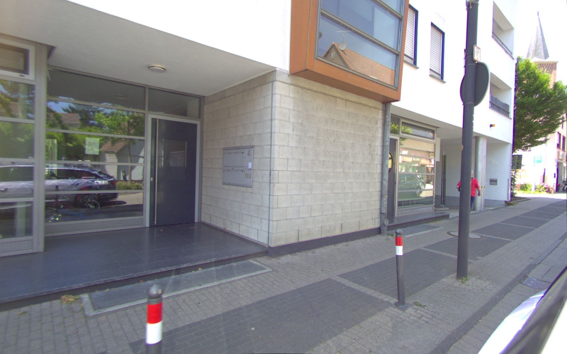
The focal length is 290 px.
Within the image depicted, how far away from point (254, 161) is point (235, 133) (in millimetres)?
861

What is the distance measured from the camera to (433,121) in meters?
9.49

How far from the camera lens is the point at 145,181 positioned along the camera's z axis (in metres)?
6.03

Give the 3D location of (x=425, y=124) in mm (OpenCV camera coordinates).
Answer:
(4725, -1541, 9525)

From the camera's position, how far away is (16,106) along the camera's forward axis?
3.90 metres

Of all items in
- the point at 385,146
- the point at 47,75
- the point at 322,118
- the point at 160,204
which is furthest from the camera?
the point at 385,146

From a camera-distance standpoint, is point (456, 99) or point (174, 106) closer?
point (174, 106)

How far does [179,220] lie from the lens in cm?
652

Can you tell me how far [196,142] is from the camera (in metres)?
6.67

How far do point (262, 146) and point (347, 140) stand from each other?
1883 mm

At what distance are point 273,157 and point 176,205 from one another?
2879 millimetres

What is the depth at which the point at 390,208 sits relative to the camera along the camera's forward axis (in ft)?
27.1

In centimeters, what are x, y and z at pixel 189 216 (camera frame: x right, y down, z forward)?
(-206, 93, 667)

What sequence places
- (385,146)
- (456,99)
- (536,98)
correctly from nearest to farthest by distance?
1. (385,146)
2. (456,99)
3. (536,98)

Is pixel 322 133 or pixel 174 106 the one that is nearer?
pixel 322 133

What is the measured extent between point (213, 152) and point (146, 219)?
192cm

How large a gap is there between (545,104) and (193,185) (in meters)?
18.2

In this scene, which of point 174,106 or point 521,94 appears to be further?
point 521,94

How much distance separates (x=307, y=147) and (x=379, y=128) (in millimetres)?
2318

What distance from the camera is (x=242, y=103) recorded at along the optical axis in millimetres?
5525

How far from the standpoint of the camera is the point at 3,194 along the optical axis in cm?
390

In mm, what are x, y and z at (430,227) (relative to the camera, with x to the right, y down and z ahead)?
(4027, 1379, 7844)

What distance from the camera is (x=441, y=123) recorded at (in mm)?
9671
